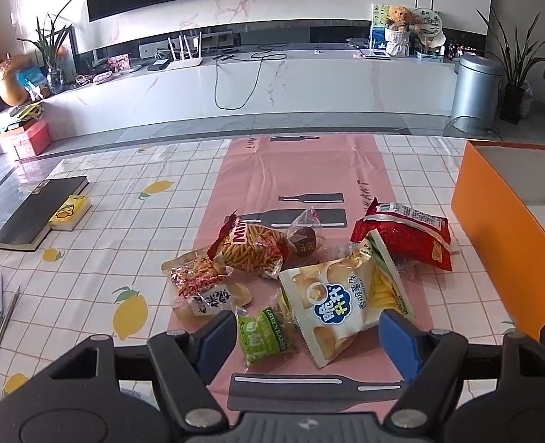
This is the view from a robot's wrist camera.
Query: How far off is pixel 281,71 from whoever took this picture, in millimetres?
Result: ~1702 mm
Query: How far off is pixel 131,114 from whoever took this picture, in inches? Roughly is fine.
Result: ~73 in
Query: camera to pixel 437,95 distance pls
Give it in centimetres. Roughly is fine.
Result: ~171 cm
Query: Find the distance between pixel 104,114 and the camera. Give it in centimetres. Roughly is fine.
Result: ~185 cm
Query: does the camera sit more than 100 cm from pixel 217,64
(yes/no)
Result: yes
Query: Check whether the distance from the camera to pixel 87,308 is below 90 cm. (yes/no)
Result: yes
